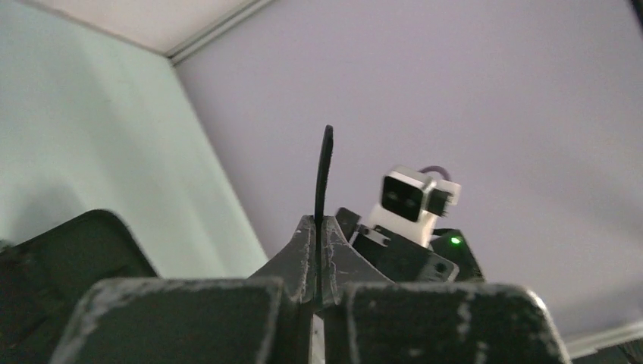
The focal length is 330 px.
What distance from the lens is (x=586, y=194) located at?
702 millimetres

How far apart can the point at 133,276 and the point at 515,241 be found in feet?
2.486

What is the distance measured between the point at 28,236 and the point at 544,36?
922mm

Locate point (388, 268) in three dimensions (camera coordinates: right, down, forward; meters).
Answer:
(0.056, 0.074, 0.282)

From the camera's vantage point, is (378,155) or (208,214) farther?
(378,155)

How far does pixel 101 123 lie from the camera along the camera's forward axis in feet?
1.676

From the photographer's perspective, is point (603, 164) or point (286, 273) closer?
point (286, 273)

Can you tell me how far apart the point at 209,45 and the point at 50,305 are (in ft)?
2.222

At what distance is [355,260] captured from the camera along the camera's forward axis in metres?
0.093

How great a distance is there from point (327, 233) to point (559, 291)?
85.3 cm

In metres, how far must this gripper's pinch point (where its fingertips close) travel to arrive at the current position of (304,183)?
0.668

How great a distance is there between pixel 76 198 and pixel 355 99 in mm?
571

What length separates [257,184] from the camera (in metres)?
0.835

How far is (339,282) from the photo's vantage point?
0.253 feet

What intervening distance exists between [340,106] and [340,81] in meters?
0.058

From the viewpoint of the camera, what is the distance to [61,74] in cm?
48.2

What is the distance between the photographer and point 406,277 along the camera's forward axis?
271 mm

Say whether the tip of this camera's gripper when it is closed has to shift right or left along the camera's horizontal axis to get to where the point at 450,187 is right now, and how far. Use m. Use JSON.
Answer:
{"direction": "right", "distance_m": 0.118}

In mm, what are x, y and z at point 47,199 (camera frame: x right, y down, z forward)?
(-327, 21, 382)

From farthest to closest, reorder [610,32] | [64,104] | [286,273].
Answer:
[610,32] → [64,104] → [286,273]

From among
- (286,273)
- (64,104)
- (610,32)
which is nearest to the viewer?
(286,273)

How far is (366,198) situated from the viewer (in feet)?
2.603

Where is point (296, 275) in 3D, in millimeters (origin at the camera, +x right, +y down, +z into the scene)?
(-7, 23, 81)

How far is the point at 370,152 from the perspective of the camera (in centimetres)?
77.8

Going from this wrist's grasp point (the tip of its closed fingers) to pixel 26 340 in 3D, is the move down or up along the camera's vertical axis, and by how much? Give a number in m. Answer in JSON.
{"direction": "down", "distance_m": 0.125}

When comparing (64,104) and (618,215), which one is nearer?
(64,104)

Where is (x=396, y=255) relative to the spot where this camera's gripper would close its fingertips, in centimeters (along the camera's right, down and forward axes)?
(6.4, 4.5, 13.4)
